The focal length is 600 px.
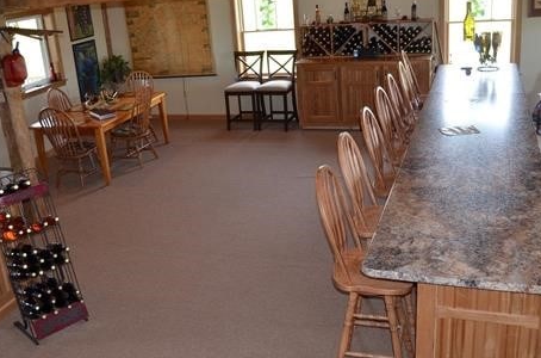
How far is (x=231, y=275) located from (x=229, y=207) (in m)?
1.33

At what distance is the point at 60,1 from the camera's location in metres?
4.27

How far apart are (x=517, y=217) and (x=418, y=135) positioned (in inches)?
53.6

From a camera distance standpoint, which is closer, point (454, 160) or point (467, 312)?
point (467, 312)

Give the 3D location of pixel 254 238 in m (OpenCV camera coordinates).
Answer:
(-0.13, 0.48, 4.89)

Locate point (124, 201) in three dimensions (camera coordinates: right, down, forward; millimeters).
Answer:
(-1462, 221, 5939)

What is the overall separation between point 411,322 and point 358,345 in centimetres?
35

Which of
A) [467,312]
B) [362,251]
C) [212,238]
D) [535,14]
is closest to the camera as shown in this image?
[467,312]

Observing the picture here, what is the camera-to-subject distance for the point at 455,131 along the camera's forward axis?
3.83 meters

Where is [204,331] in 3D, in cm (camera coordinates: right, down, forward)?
(-41, 93, 368)

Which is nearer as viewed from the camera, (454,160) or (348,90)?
(454,160)

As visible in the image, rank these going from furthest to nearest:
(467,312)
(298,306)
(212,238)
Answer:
(212,238), (298,306), (467,312)

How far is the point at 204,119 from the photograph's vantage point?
29.3 ft

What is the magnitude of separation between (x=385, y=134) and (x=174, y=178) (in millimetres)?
2940

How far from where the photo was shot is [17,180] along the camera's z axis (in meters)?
3.77

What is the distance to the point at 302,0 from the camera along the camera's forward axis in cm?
793

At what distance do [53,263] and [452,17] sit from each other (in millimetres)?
5888

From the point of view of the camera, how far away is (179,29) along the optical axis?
8.56 meters

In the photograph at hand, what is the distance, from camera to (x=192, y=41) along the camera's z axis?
857 cm

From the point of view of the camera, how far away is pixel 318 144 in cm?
725

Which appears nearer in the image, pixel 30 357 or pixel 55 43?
pixel 30 357

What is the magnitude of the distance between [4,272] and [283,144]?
4064 millimetres

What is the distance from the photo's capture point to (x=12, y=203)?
3.52 meters
